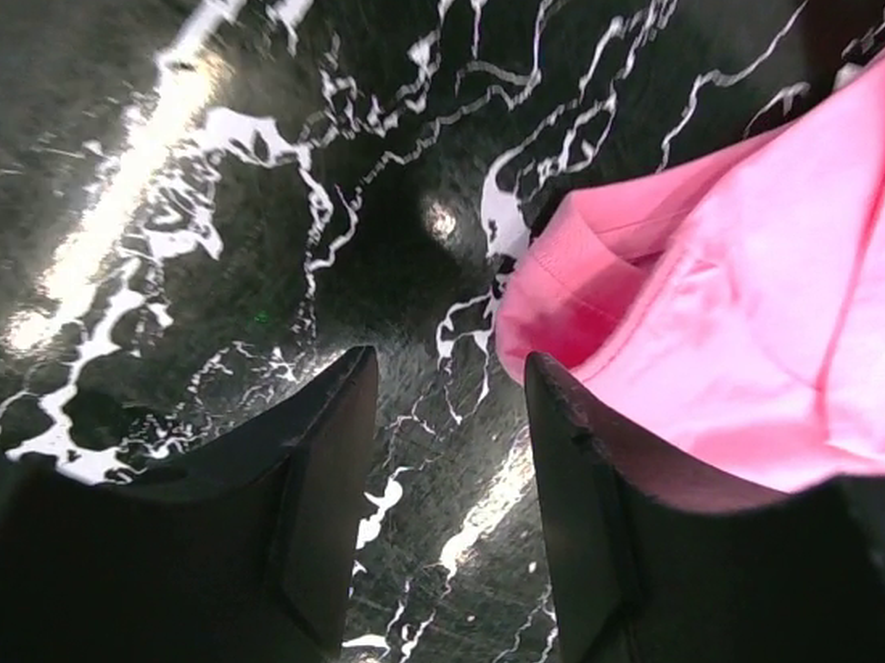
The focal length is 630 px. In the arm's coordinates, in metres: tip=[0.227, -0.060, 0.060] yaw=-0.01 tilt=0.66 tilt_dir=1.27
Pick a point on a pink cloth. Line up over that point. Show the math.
Pink cloth: pixel (761, 300)
Where the gripper would land: (416, 315)
Gap right in the image ≈ 0.114 m
Gap up in the image ≈ 0.003 m
Image right, in the arm's axes = (cos(yaw), sin(yaw)) = (cos(-0.01), sin(-0.01)) = (1.000, -0.010)
Image up, in the arm's axes = (-sin(yaw), cos(yaw)) = (0.010, 1.000)
Move = gap right * image right + gap up * image up = 0.114 * (1.000, -0.010) + 0.003 * (0.010, 1.000) = (0.114, 0.002) m
Goal = tip + move = (0.227, -0.060) + (0.114, 0.002) = (0.341, -0.058) m
Distance to move = sqrt(0.114^2 + 0.002^2) = 0.114 m
Already lined up (within 0.02 m)? 0.114 >= 0.02, so no
